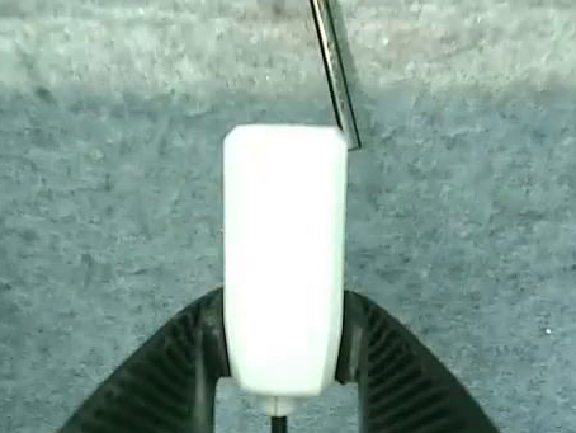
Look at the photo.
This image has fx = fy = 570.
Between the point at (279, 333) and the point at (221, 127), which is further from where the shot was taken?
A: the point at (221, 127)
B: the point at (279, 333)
A
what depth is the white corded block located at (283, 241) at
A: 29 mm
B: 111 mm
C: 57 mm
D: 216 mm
B
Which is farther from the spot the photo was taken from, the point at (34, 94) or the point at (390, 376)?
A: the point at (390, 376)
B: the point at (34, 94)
B
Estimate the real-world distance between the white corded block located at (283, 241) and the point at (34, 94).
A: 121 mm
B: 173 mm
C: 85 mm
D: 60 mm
A
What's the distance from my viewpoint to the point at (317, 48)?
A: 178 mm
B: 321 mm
A
